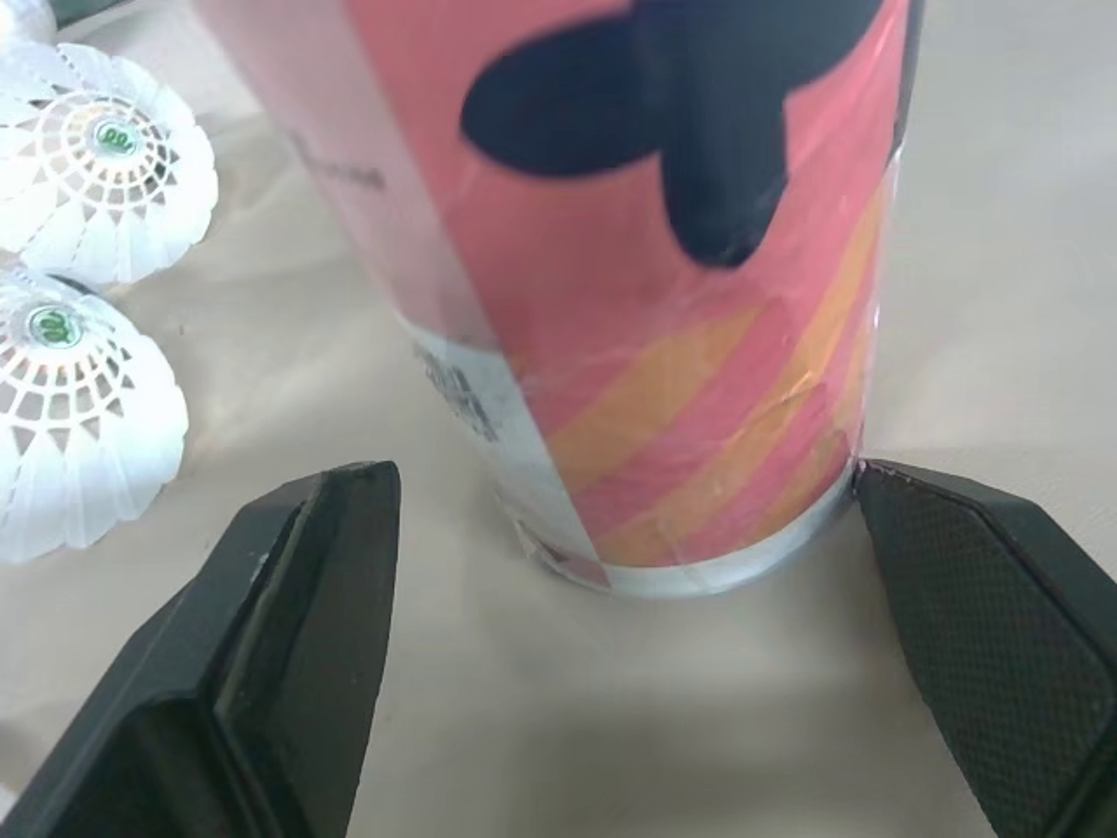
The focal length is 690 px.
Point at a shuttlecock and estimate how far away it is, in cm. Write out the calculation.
Location: (107, 156)
Edge pixels: (109, 56), (109, 281)
Size in the image = 281 - 56 = 225 px
Physical size ≈ 5.9 cm
Depth = focal length * physical size / size in the image = 690 * 5.9 / 225 = 18.1 cm
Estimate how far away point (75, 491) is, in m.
0.133
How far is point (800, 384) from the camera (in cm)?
6.9
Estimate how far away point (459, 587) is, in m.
0.104
